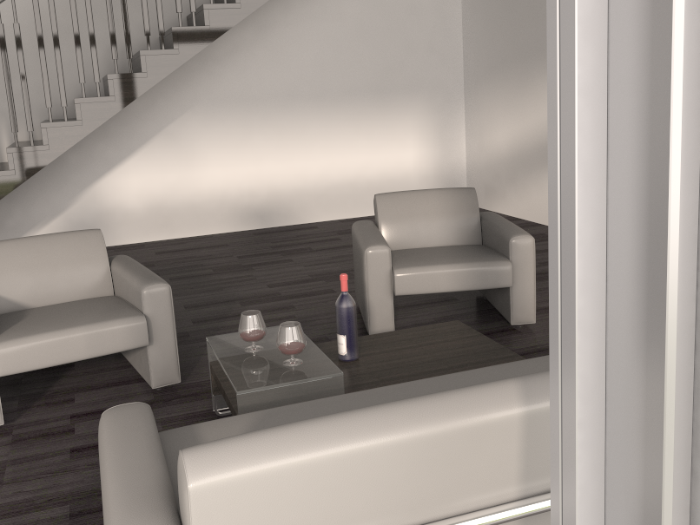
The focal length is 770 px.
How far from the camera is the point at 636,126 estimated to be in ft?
3.54

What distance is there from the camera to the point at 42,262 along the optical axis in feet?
12.8

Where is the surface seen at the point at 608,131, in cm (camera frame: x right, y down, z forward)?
(38, -19, 114)

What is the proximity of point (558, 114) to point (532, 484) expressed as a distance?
3.26ft

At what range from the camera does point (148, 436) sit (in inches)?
77.6

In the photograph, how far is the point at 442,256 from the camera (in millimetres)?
4317

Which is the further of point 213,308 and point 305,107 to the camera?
point 305,107

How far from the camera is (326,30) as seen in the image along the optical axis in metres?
7.69

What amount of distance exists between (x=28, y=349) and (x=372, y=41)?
5.54m

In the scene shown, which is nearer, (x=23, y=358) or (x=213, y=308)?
(x=23, y=358)

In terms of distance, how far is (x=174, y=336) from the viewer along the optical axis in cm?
366

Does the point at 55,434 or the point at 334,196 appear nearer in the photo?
the point at 55,434

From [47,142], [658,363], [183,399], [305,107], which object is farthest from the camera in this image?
[305,107]

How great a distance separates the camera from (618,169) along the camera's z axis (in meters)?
1.13

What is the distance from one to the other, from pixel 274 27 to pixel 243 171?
4.77 ft

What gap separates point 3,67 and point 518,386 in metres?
5.48

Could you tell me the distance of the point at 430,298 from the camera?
16.5 ft

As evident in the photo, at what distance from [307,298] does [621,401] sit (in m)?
4.06

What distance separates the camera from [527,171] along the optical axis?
7354 millimetres

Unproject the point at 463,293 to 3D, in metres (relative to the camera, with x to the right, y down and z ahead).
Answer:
(0.74, 0.20, 5.08)

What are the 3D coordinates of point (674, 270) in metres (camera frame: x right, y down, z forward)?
(0.45, 0.01, 1.06)

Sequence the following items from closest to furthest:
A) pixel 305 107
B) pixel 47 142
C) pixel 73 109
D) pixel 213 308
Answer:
pixel 213 308
pixel 47 142
pixel 73 109
pixel 305 107

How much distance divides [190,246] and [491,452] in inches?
226
